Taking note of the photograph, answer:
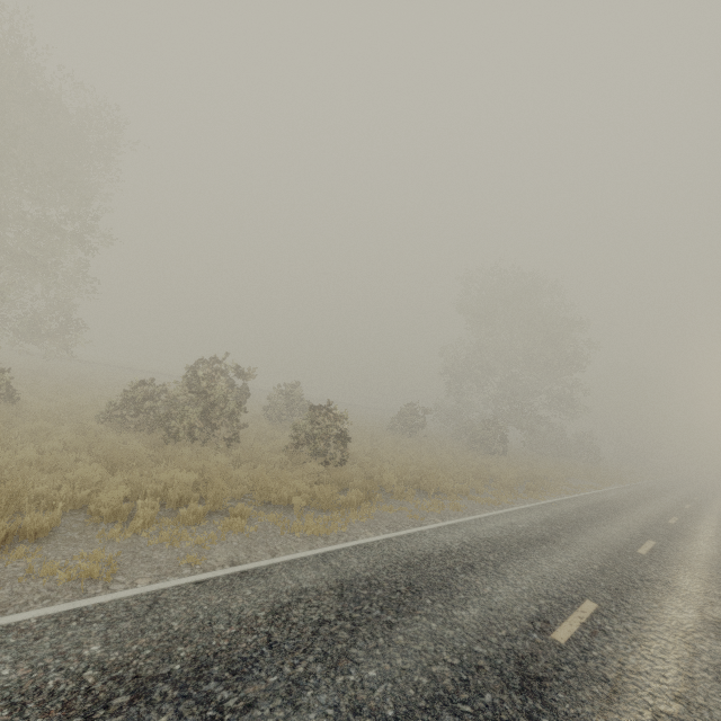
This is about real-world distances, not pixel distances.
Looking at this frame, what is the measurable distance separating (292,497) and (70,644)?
5.87 meters

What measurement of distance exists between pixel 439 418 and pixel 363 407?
78.8ft

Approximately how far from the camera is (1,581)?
14.9 feet

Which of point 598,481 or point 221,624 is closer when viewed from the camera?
point 221,624

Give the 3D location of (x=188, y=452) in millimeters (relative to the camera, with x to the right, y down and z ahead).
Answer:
(-5257, 2810, 11031)

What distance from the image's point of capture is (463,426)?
33.8m

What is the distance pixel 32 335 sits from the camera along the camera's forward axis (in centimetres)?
2161

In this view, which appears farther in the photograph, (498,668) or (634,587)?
(634,587)

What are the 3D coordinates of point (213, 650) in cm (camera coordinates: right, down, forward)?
(-155, 306, 380)

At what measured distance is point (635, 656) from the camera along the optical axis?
513 cm

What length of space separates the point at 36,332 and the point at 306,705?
27.5m

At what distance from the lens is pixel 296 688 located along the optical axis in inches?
138

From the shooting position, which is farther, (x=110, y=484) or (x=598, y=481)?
(x=598, y=481)

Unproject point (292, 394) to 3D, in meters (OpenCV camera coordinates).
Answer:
(-4.16, 2.10, 21.98)

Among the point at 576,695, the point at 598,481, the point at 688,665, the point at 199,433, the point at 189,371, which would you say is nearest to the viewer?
the point at 576,695

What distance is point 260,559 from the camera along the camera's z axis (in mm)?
6250

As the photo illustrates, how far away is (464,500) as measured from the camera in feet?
43.3

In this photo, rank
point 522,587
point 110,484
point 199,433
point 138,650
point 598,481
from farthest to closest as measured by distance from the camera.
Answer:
point 598,481, point 199,433, point 110,484, point 522,587, point 138,650

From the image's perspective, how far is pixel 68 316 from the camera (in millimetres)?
23328

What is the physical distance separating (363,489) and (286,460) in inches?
117

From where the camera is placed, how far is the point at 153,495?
789cm
